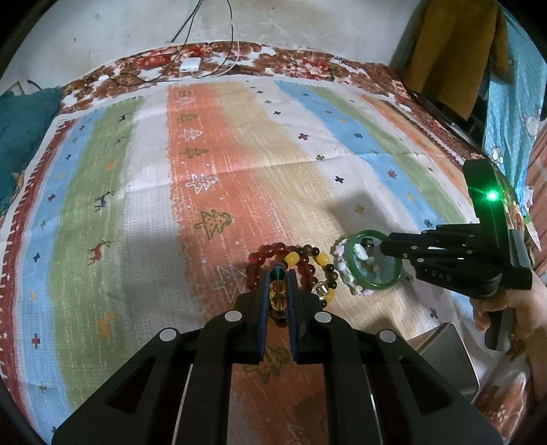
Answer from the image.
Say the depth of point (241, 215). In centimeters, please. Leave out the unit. 23.4
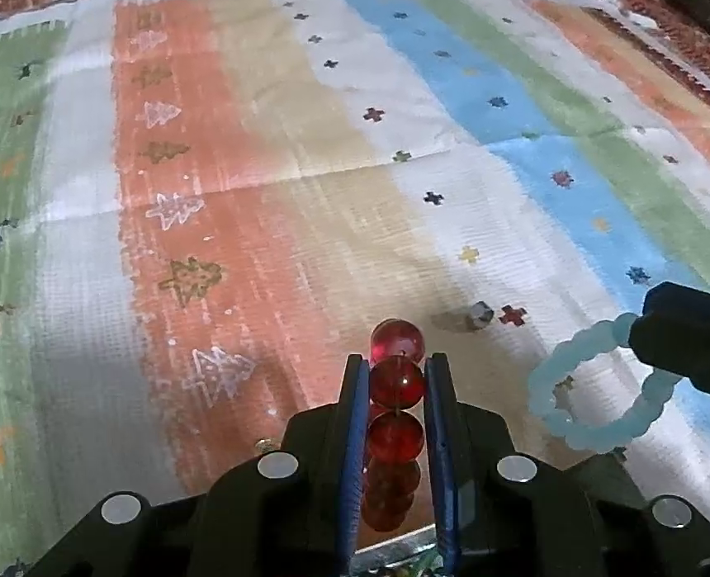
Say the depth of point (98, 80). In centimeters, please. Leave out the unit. 43.7
